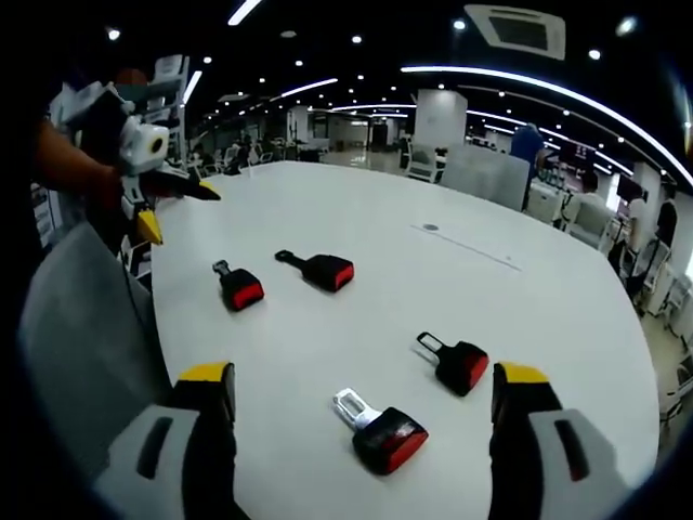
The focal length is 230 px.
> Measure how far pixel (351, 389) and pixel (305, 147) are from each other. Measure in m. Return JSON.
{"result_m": 6.411}
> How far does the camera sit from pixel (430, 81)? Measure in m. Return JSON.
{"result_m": 3.948}
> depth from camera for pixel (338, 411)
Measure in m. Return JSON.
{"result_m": 0.181}
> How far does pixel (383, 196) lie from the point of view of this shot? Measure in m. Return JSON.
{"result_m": 0.793}
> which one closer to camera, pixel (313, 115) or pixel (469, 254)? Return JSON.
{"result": "pixel (469, 254)"}
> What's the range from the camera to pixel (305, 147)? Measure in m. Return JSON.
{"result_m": 5.519}
